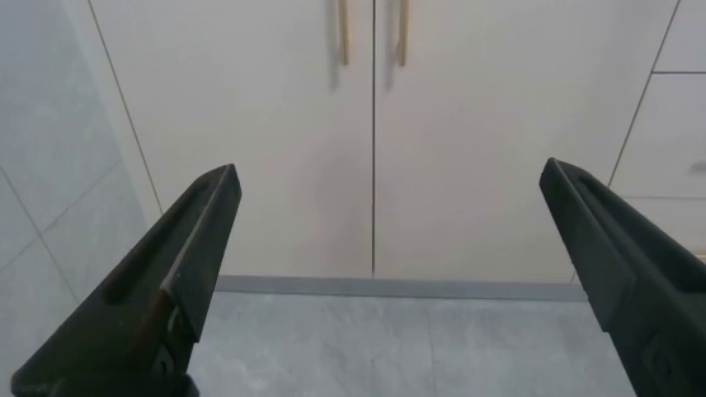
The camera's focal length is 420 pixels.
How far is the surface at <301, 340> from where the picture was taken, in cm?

about 90.4 cm

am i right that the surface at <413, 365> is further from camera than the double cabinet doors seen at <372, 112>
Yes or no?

yes

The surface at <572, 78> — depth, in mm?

about 592 mm

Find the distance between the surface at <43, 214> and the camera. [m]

about 0.563 m

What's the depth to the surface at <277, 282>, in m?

about 0.957 m

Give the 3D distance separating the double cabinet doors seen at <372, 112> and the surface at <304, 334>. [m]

about 0.526 m

